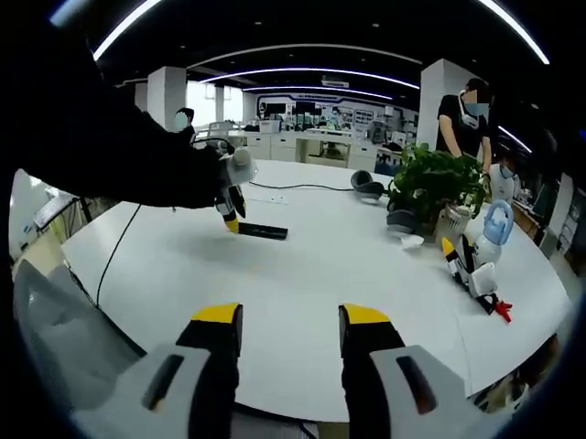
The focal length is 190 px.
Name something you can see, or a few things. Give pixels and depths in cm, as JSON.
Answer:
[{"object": "plant", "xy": [434, 188], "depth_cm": 46.2}, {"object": "remote control", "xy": [258, 230], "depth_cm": 49.7}]

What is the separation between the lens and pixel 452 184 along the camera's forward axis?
42.6cm

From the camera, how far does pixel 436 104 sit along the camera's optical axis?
140.5 cm

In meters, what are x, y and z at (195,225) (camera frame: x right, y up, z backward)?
(-0.281, -0.014, -0.517)

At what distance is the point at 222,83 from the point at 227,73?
0.60m

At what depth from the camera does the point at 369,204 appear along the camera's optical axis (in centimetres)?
73.1

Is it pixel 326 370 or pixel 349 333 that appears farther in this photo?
pixel 326 370

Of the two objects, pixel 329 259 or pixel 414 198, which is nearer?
pixel 329 259

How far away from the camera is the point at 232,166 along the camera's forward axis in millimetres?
358

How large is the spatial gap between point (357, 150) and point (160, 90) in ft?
12.12

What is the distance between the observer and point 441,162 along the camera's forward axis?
1.467ft

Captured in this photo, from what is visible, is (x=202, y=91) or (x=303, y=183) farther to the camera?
(x=202, y=91)

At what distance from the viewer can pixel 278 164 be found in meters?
1.20

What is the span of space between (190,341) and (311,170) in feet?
3.59

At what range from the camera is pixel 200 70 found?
10.950 ft

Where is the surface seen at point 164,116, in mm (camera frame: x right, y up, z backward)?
(-2381, 1954, -2649)

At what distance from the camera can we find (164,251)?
0.40 metres

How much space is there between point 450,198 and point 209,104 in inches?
220.56
